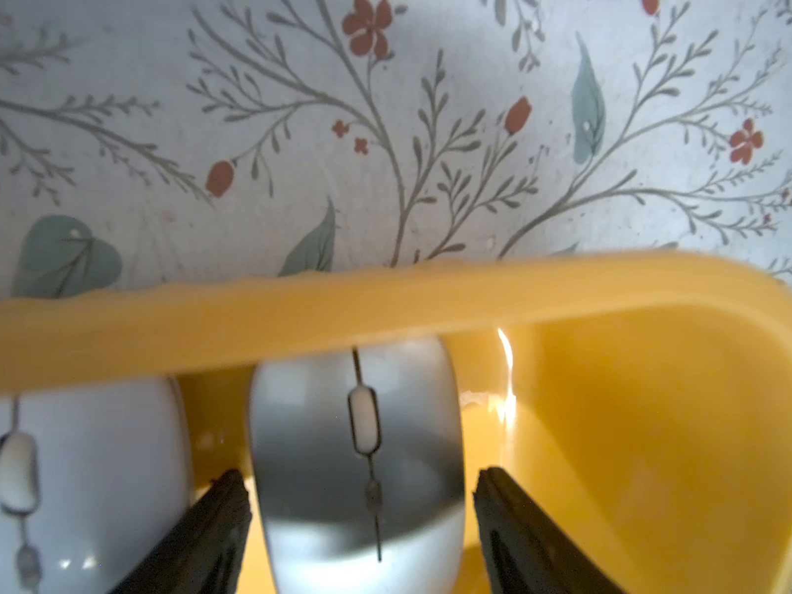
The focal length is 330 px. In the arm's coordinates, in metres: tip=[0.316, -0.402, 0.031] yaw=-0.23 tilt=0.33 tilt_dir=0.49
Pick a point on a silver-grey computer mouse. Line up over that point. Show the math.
Silver-grey computer mouse: pixel (347, 463)
Where the gripper would land: (358, 485)
Gap right in the image ≈ -0.005 m
Gap up in the image ≈ 0.018 m
Image right, in the arm's axes = (cos(yaw), sin(yaw)) = (cos(-0.23), sin(-0.23)) = (0.974, -0.228)
Image up, in the arm's axes = (-sin(yaw), cos(yaw)) = (0.228, 0.974)
Move = gap right × image right + gap up × image up = -0.005 × (0.974, -0.228) + 0.018 × (0.228, 0.974) = (-0.001, 0.019) m
New position = tip + move = (0.316, -0.402) + (-0.001, 0.019) = (0.315, -0.383) m
Length of the move = √((-0.001)² + 0.019²) = 0.019 m
Lined up to begin with (within 0.02 m)? 0.019 < 0.02, so yes
